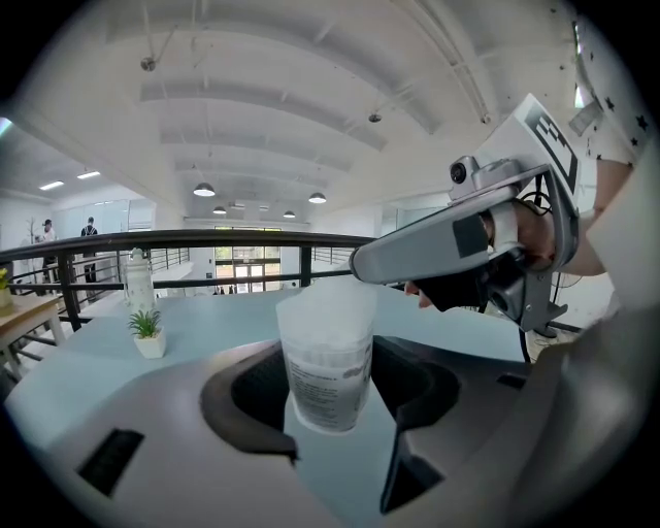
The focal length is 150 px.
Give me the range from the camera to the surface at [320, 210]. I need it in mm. I'd estimate 6090 mm.
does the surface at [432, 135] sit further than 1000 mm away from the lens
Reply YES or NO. YES
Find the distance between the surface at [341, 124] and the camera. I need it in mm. Depth: 2886 mm.
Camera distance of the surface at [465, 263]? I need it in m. It's about 0.061 m away.
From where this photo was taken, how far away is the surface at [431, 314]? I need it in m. That's 0.456 m.
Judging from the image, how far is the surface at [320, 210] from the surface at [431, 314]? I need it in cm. Around 614.0 cm, point to point.
